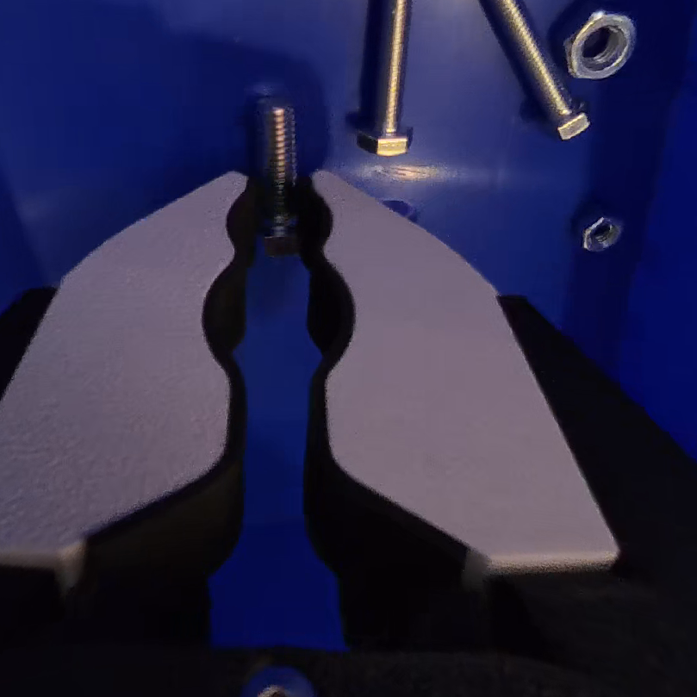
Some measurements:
sensor-to-spot at (401,317) distance - 94 mm
sensor-to-spot at (396,233) distance - 108 mm
sensor-to-spot at (270,127) distance - 125 mm
sensor-to-spot at (609,608) distance - 68 mm
sensor-to-spot at (175,442) distance - 75 mm
sensor-to-spot at (333,538) distance - 78 mm
the spot at (631,690) depth (from camera) - 63 mm
